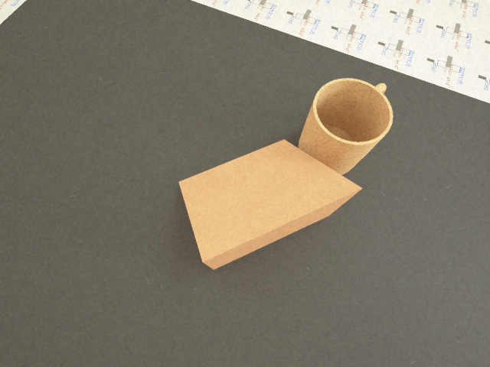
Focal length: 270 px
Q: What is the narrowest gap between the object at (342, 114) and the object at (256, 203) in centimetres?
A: ~0.6 centimeters.
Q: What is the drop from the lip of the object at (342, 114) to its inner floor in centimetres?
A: ~8.4 centimeters.
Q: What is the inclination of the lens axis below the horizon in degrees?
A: ~69°.
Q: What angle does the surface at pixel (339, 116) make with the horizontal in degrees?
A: ~89°.
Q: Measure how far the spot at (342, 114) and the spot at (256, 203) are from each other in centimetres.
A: ~17.7 centimeters.
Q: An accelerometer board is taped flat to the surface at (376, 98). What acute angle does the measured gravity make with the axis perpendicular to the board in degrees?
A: ~90°.
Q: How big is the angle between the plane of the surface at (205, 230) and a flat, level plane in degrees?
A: ~41°.
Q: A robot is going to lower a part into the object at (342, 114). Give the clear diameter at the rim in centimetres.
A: ~7.5 centimeters.
